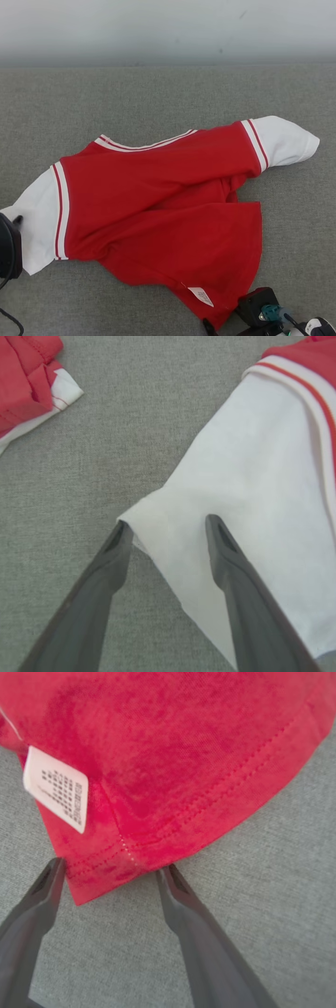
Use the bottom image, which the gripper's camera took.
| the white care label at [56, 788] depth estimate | 7.2 centimeters |
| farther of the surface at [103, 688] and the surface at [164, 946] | The surface at [164, 946] |
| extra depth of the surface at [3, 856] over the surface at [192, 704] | 2.4 centimeters |
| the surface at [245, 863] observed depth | 10.3 centimeters |
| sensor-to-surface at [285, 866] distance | 10.4 centimeters |
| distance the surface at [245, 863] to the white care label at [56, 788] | 8.0 centimeters |
